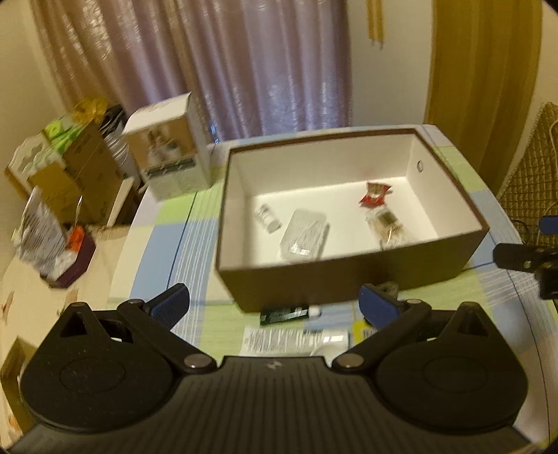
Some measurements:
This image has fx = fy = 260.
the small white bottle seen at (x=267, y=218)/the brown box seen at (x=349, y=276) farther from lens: small white bottle
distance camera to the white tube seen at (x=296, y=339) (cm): 30.0
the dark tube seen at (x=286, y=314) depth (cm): 33.3
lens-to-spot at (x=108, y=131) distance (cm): 113.9
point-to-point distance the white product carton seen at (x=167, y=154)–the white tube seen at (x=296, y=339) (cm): 39.6
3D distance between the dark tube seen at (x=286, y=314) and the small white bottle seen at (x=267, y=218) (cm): 16.6
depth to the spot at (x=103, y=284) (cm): 73.7
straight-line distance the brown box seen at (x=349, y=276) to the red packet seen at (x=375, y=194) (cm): 20.8
